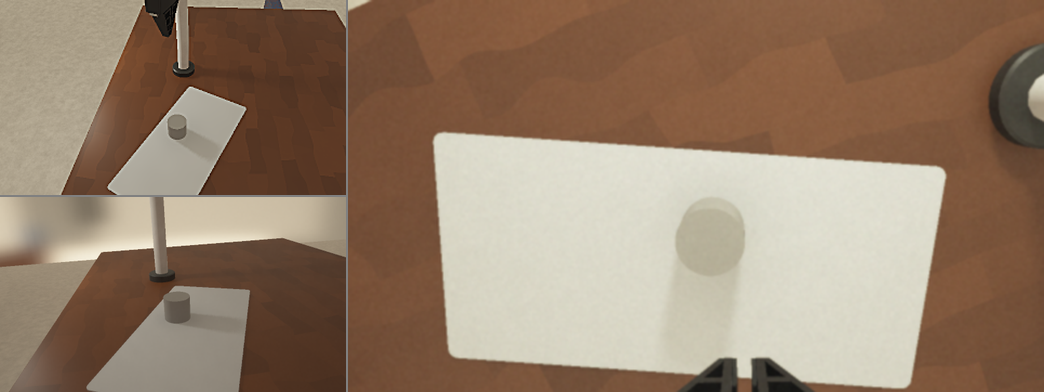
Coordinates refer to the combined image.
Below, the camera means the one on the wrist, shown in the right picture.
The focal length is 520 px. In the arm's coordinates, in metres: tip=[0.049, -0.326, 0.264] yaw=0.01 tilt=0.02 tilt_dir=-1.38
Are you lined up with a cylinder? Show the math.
Cylinder: at (710, 237)
Where the gripper would land: (739, 194)
Error right in the image ~ -0.025 m
Error up in the image ~ -0.027 m
Image right, in the arm's axes = (cos(yaw), sin(yaw)) = (cos(0.01), sin(0.01)) = (1.000, 0.010)
Image up, in the arm's axes = (-sin(yaw), cos(yaw)) = (-0.010, 1.000)
Move = error right * image right + error up * image up = -0.025 * (1.000, 0.010) + (-0.027) * (-0.010, 1.000) = (-0.025, -0.027) m
Goal = tip + move = (0.049, -0.326) + (-0.025, -0.027) = (0.024, -0.353) m
Distance to move = sqrt((-0.025)**2 + (-0.027)**2) = 0.037 m
Lined up (within 0.02 m)? 0.037 >= 0.02, so no
